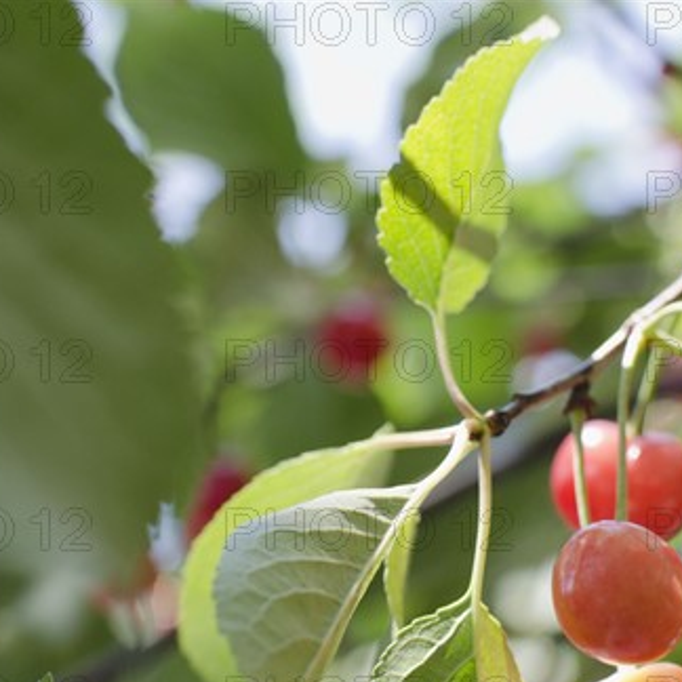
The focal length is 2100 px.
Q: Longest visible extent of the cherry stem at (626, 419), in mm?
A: 23 mm
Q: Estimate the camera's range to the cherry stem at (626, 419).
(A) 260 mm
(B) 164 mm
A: A
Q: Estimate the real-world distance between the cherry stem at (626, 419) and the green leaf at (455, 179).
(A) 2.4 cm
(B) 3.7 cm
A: B
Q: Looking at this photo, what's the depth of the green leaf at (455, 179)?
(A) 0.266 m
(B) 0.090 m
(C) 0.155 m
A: A
